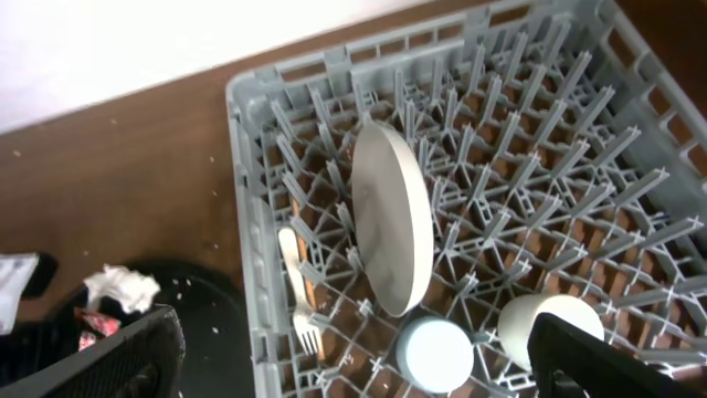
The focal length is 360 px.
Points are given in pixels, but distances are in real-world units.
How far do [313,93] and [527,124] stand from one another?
11.46 inches

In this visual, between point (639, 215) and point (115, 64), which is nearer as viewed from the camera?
point (639, 215)

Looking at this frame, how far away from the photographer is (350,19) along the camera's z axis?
1.997 ft

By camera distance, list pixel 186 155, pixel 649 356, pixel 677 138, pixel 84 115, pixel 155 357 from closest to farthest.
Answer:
pixel 155 357, pixel 649 356, pixel 677 138, pixel 186 155, pixel 84 115

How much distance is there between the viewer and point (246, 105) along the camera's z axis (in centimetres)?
49.5

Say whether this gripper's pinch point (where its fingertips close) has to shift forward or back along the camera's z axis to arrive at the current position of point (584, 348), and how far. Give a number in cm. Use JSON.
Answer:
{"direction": "back", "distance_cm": 2.1}

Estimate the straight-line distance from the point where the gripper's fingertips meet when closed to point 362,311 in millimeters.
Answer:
331

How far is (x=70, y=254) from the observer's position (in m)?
0.52

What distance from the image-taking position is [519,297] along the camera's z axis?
37.1cm

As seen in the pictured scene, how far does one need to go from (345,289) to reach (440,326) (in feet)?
0.45

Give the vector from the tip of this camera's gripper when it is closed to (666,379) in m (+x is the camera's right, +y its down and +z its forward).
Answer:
(0.055, -0.003, -0.033)

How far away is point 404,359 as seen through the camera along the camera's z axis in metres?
0.32

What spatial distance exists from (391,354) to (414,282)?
6.20 inches

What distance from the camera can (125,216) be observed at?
532 mm

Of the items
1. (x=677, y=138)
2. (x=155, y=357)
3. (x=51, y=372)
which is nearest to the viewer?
(x=51, y=372)

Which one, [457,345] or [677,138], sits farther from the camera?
[677,138]

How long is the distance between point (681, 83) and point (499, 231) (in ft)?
1.21

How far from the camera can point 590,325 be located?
11.63 inches

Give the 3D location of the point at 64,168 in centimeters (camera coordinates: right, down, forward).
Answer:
(-47.1, -4.8, 58.5)

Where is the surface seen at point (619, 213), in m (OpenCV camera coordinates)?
(0.316, 0.019, 0.417)

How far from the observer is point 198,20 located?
0.54 meters

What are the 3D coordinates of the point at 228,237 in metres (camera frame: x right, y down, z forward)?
(-0.168, 0.054, 0.494)

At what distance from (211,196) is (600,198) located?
489 millimetres

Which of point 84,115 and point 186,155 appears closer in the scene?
point 186,155

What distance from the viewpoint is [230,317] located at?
0.44 meters

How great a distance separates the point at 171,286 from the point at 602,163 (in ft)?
1.85

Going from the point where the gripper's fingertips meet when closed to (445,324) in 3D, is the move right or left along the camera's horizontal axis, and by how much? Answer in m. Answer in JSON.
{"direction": "right", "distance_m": 0.084}
